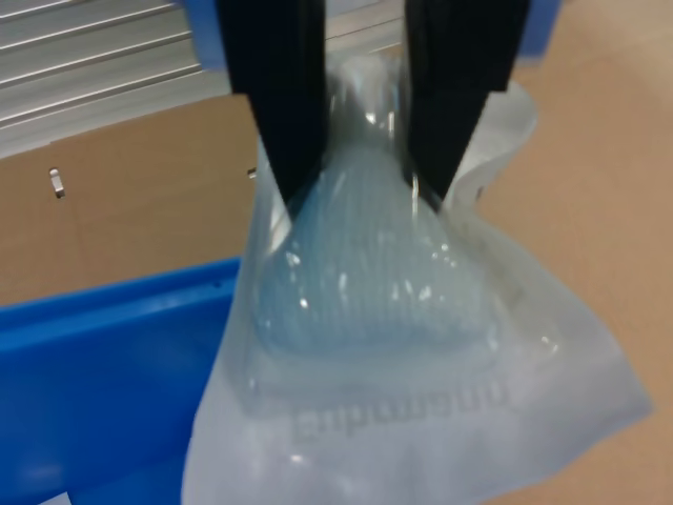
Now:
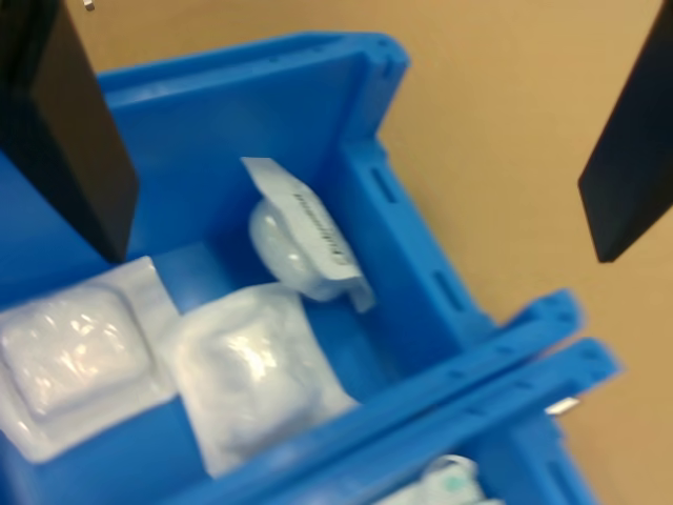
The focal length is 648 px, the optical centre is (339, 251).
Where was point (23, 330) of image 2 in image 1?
out of view
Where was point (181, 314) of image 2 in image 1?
out of view
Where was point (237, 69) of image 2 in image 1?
[175, 297]
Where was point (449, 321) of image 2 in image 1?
out of view
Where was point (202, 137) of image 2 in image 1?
[133, 367]
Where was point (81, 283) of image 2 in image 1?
out of view
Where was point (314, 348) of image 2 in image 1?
out of view
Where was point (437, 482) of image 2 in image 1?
out of view
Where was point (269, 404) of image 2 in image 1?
out of view
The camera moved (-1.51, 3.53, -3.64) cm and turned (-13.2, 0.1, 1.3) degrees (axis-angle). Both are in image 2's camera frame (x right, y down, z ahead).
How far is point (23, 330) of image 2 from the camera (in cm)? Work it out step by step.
Same point in image 1: out of view, so can't triangulate
Depth by eye ≈ 27.9 cm
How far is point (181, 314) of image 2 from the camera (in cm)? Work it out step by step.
Same point in image 1: out of view, so can't triangulate
Depth by eye ≈ 32.3 cm
